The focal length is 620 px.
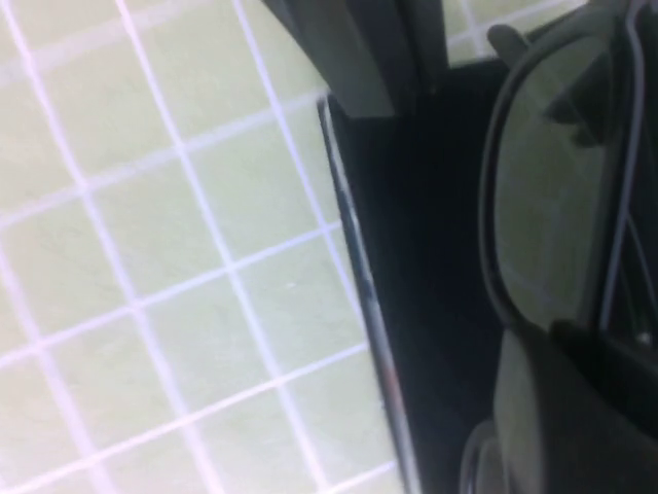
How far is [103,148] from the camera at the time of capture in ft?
0.800

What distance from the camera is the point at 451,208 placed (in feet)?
0.780

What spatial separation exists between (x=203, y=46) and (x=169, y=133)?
0.037m

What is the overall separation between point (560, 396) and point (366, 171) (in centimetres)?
16.1

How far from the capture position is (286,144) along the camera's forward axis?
247 millimetres

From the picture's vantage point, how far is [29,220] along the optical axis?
0.803 feet

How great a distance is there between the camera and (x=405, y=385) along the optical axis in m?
0.242

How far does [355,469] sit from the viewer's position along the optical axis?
0.253m

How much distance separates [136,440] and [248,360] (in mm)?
55

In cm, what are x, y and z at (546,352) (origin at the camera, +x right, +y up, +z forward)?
(3.6, -1.5, 10.2)

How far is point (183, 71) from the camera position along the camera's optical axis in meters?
0.245

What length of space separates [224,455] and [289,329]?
0.186ft

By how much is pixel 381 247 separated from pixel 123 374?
0.374 ft

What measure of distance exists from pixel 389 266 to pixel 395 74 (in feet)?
0.398

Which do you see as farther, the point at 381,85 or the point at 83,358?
the point at 83,358

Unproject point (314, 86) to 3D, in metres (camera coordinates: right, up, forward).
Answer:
(-0.005, 0.069, 0.248)

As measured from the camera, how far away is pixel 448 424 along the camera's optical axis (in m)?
0.240

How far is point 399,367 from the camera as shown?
0.242 metres

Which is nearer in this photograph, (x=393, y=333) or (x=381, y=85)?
(x=381, y=85)

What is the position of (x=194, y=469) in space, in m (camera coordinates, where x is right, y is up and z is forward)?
(-0.053, -0.084, 0.252)
